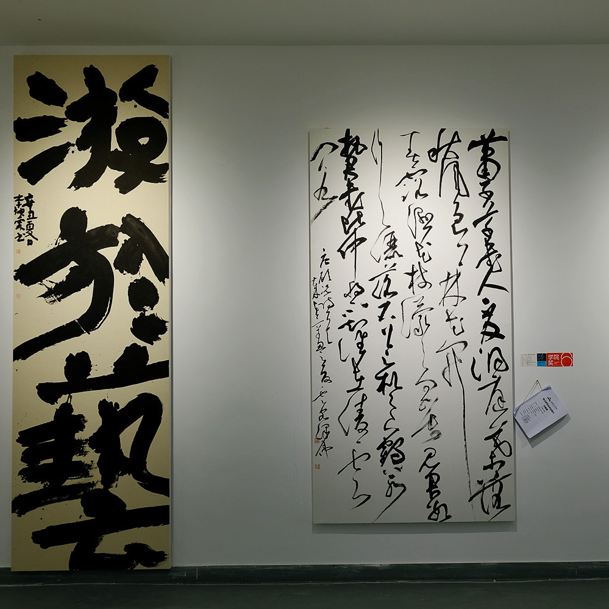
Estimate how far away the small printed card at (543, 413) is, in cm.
504.8
